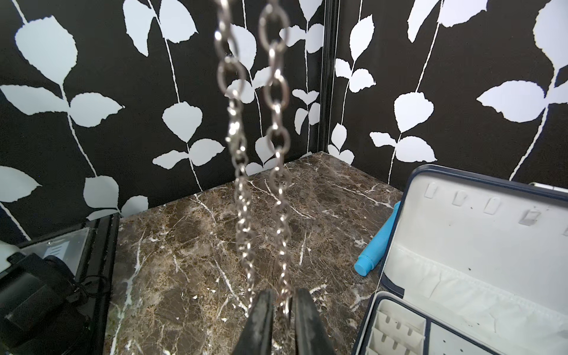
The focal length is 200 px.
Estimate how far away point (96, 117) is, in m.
0.44
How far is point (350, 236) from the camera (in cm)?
44.3
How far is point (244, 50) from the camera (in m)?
0.55
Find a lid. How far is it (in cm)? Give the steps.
Pixel: (476, 263)
Edge pixels: (469, 334), (502, 179)
Size in pixels = sqrt((502 - 469)**2 + (334 - 179)**2) = 158 px
Real size ~ 15.6 cm
Distance = focal length * real size / size in pixels = 200 * 15.6 / 158 = 19.7 cm
